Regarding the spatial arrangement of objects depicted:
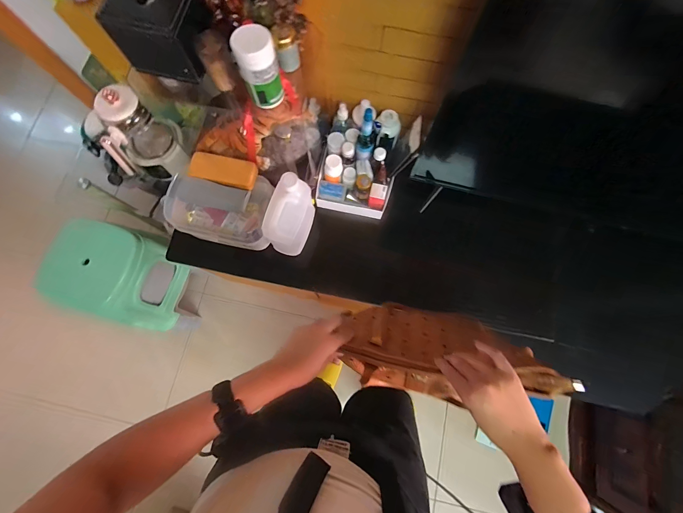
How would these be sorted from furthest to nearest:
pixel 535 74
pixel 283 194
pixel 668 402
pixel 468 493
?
pixel 535 74, pixel 468 493, pixel 668 402, pixel 283 194

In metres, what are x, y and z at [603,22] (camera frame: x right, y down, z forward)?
(1.214, -1.085, 1.386)

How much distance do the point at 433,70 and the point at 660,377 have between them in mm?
1417

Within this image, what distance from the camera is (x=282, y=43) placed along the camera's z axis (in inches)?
20.96

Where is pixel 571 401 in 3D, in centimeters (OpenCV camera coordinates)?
(95.6, 60.3, 124.4)

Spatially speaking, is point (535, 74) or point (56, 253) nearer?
point (56, 253)

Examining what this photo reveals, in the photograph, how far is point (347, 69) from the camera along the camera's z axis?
0.712 m

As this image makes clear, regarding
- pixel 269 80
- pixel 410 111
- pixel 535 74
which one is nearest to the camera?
pixel 269 80

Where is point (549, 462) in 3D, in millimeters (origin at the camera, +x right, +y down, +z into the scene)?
(237, 235, 341)

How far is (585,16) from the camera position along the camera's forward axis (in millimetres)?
1430

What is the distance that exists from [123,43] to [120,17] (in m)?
0.042

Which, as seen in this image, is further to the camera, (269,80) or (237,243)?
(237,243)

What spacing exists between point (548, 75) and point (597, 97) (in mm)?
300

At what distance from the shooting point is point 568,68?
1.577m

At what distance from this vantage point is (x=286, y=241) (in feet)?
2.332

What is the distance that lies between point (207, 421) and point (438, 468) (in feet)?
3.954

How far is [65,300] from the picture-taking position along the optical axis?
2.827ft

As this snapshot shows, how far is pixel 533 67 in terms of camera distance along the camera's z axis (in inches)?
67.37

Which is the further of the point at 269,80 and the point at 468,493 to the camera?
the point at 468,493

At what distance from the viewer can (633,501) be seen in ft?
3.193

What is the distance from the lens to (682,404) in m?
0.915

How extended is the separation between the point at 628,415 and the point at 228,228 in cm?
147.3

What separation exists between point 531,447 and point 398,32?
2.553ft
